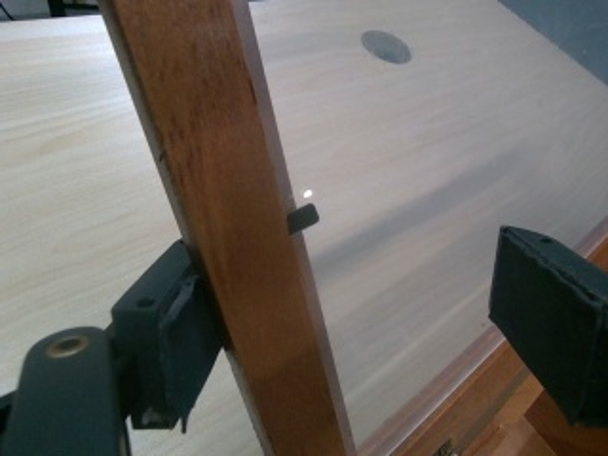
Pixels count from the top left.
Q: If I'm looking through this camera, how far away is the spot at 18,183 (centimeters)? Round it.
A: Approximately 21cm.
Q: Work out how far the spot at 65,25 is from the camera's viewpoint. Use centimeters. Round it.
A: Approximately 28cm.
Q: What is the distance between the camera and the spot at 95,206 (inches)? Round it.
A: Approximately 8in.
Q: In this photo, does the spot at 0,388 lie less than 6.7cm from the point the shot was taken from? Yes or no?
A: No.
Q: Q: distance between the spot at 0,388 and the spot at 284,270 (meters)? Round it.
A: Approximately 0.14m.
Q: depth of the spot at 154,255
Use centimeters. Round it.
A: Approximately 20cm.
